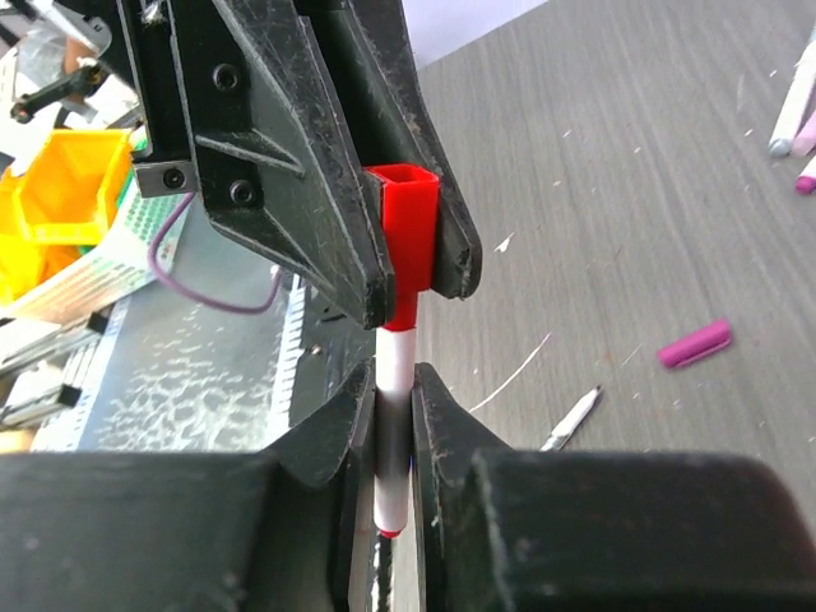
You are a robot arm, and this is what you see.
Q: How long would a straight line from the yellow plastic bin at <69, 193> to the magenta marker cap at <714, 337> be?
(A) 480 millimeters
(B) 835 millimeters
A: B
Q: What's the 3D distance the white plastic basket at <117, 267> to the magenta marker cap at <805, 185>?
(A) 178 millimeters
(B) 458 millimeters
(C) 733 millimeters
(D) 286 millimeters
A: C
